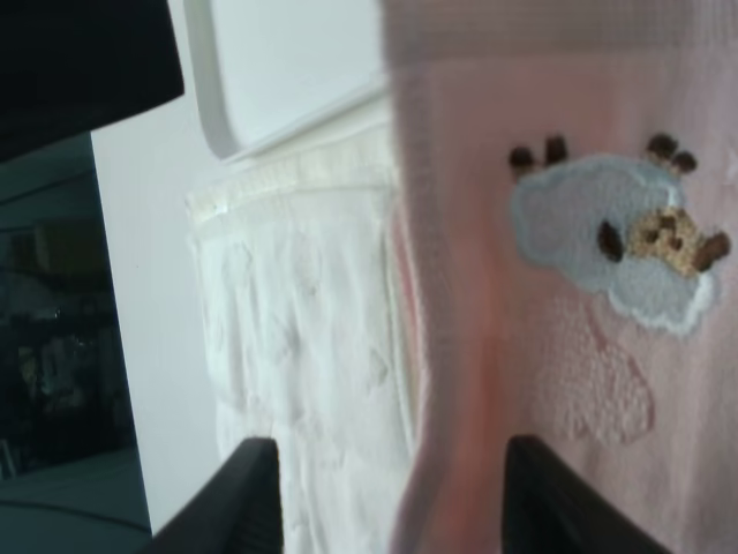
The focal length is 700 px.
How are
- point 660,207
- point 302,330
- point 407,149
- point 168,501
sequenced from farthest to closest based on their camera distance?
point 168,501, point 302,330, point 407,149, point 660,207

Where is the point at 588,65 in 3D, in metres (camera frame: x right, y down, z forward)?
(0.052, -0.052, 0.172)

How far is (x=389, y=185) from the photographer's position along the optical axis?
0.246 m

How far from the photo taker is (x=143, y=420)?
67.4 centimetres

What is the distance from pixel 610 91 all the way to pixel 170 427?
0.509m

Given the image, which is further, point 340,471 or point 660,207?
point 340,471

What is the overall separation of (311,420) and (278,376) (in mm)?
38

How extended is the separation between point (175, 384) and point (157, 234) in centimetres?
12.1

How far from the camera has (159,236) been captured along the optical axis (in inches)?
19.96

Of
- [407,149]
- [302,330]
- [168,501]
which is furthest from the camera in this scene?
[168,501]

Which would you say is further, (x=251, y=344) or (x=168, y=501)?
(x=168, y=501)

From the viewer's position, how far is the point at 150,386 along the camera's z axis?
62.3 cm

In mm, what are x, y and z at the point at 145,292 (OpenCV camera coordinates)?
(-183, 10, 569)

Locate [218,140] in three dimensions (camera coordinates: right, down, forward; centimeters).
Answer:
(-8.1, -7.3, 37.0)

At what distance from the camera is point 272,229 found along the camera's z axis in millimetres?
334

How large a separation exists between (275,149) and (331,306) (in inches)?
3.20

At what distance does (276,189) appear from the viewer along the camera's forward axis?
12.84 inches

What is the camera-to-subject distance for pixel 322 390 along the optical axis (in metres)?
0.316

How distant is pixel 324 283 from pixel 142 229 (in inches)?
11.54

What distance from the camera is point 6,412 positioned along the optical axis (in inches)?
99.24

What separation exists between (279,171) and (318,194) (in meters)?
0.038

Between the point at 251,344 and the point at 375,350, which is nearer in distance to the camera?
the point at 375,350

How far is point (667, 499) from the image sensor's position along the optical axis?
0.584ft
